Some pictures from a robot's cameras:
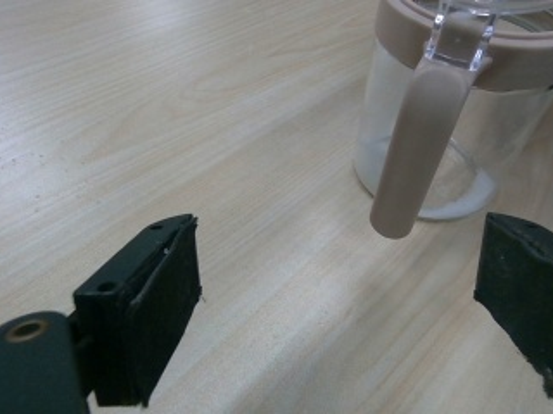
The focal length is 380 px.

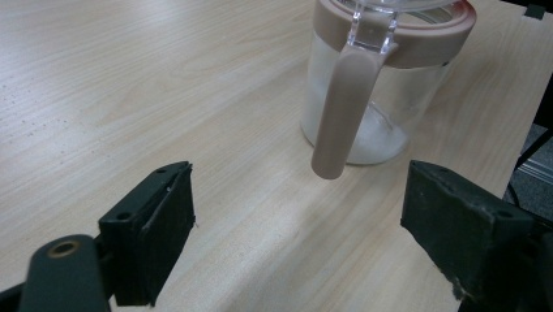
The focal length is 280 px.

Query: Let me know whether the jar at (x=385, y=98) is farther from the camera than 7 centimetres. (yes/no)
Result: Yes
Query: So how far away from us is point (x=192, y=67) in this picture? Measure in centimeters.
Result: 25.9 centimetres
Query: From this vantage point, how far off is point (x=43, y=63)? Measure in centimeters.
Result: 25.3 centimetres
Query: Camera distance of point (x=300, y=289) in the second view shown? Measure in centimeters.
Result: 13.7 centimetres
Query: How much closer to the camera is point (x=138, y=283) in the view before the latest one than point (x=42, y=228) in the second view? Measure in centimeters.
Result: 7.9 centimetres
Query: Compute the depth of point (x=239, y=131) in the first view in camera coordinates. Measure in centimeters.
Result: 23.1 centimetres
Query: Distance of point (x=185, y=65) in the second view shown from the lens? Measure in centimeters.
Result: 26.0 centimetres
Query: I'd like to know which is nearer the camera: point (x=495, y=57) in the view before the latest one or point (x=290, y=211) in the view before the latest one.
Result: Point (x=495, y=57) in the view before the latest one
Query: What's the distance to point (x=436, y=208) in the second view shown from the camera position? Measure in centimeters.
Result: 7.9 centimetres
